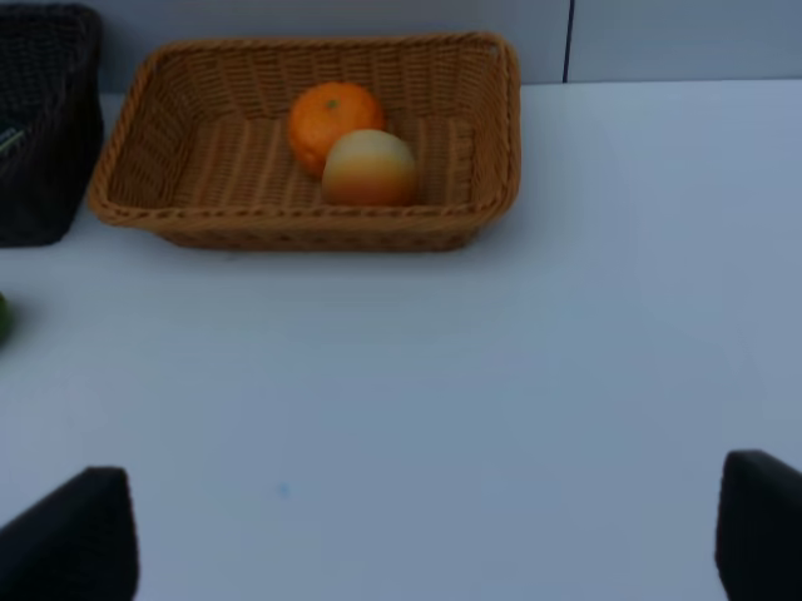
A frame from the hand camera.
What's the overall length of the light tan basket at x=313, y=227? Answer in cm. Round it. About 30 centimeters.
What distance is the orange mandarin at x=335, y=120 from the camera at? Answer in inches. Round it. Its depth is about 22 inches.
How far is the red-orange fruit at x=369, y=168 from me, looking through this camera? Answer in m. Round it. It's roughly 0.50 meters from the lens.
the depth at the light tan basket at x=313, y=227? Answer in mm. Estimated at 498 millimeters.
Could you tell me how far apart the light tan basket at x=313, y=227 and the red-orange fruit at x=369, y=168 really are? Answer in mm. They're about 54 millimeters apart.
